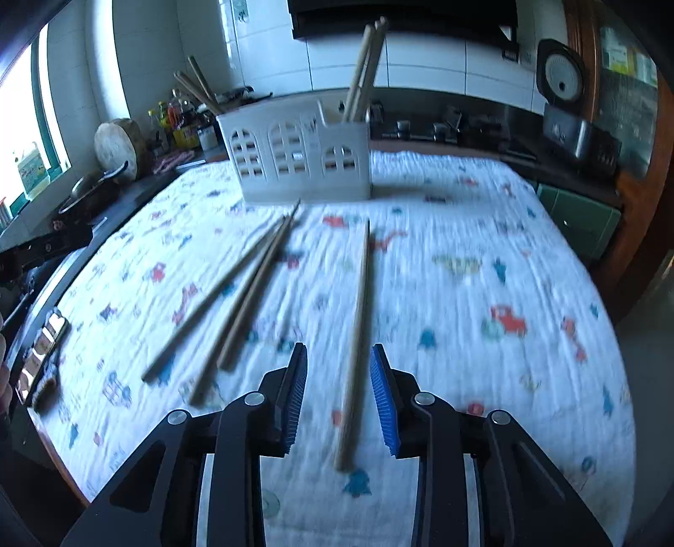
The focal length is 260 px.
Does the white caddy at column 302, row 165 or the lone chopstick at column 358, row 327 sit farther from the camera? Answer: The white caddy.
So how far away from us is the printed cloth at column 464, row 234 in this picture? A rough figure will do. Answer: About 26 centimeters.
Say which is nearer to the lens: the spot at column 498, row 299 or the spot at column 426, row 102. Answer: The spot at column 498, row 299.
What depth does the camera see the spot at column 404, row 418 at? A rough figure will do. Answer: About 7 centimeters.
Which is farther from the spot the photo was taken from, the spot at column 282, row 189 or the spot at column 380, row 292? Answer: The spot at column 282, row 189.
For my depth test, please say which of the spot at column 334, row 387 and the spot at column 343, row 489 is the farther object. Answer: The spot at column 334, row 387.
